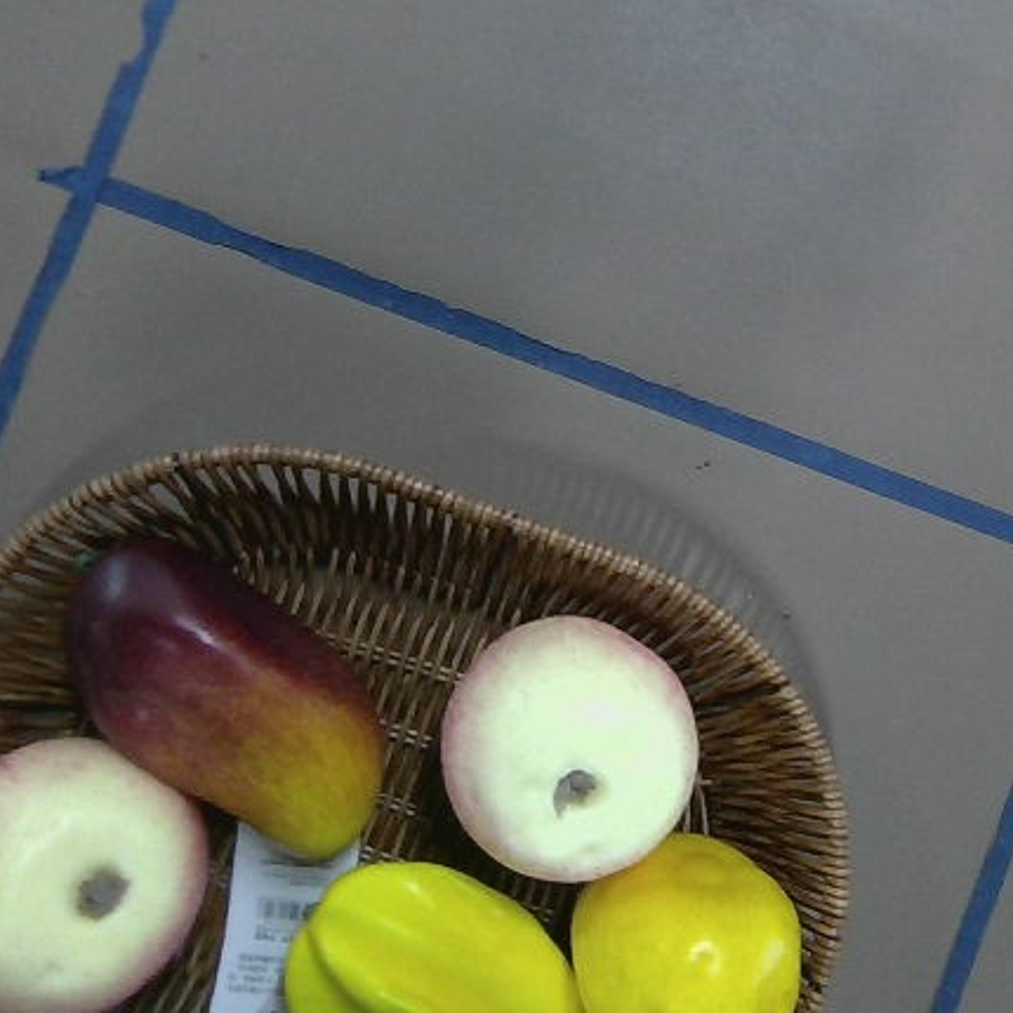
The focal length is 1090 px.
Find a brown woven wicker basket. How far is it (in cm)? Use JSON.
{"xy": [408, 571], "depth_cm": 38.1}
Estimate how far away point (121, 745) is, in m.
0.33
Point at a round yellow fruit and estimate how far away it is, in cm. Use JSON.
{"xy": [691, 929], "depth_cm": 32.4}
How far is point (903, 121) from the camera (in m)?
0.41
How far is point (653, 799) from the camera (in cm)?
32.5
